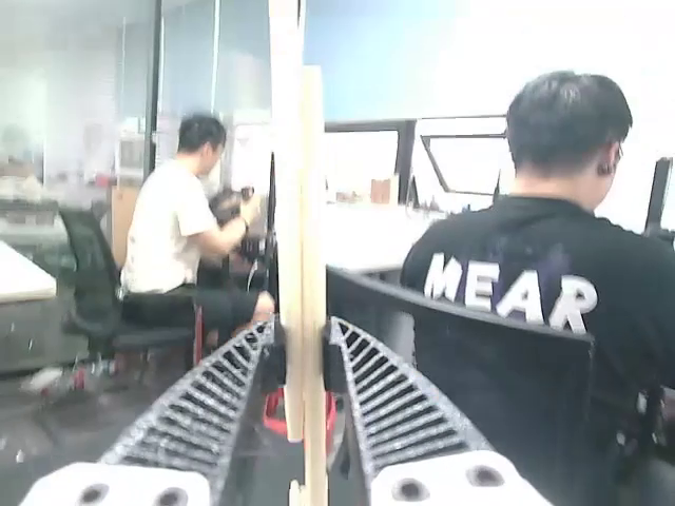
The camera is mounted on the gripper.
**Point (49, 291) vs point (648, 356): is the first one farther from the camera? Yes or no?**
yes

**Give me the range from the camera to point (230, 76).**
It's roughly 3.14m from the lens.

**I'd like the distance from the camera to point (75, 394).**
It's roughly 1.88m from the lens.

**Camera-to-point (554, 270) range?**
0.62m from the camera.

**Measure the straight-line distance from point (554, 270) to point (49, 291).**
It comes to 1.11m.

